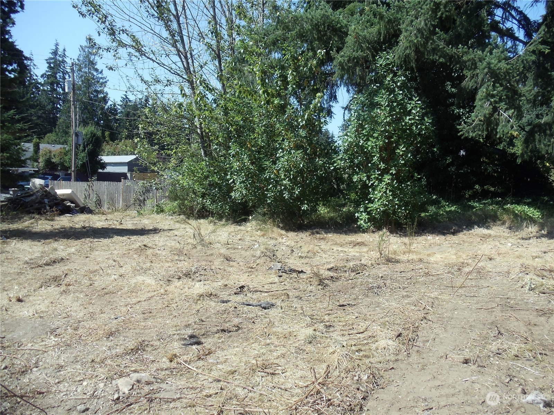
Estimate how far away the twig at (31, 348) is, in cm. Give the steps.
Edge pixels: (17, 347), (47, 350)
Actual span ≈ 28.7 cm
Span in the image = √((47 - 17)² + (350 - 347)²) = 30 px
Focal length ≈ 710 px
Distance = focal length · actual span / span in the image = 710 · 28.7 / 30 = 679.2 cm
